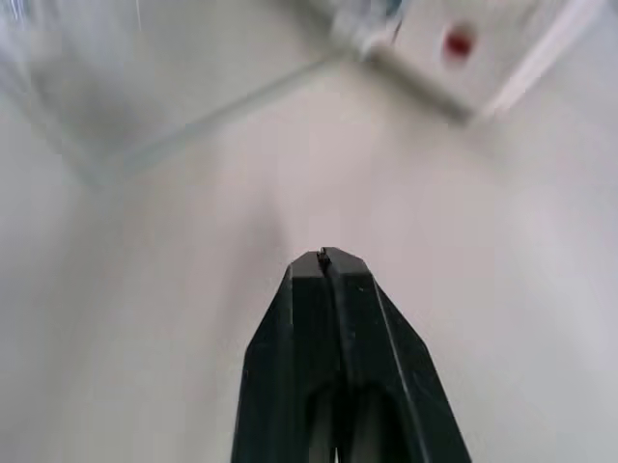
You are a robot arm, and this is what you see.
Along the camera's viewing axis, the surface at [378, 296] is 6.9 cm out.
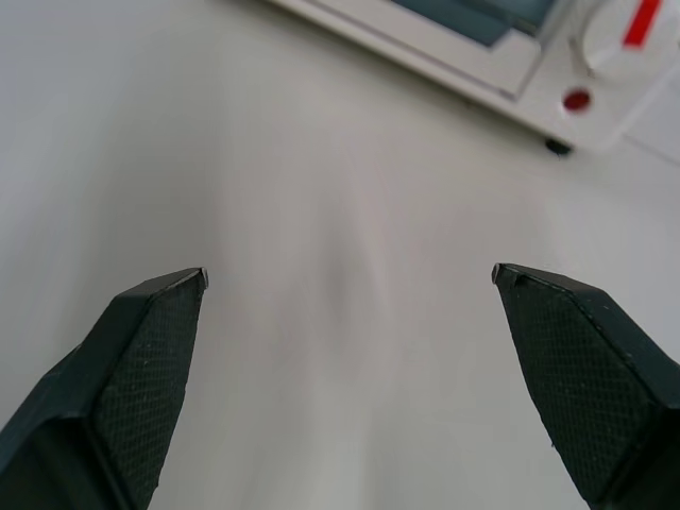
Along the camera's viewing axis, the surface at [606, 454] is 6.3 cm out.
